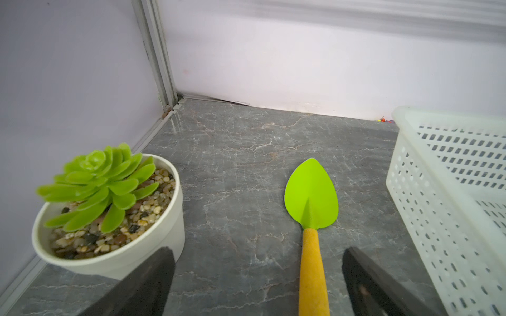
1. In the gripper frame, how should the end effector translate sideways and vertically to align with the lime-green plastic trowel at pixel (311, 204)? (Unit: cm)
8cm right, 7cm down
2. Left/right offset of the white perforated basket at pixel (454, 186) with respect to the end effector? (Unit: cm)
16cm right
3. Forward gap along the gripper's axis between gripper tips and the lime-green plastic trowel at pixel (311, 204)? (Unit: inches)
5in
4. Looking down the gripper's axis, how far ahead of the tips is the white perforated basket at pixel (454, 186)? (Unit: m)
0.05m
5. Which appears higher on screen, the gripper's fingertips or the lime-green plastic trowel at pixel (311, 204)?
the lime-green plastic trowel at pixel (311, 204)
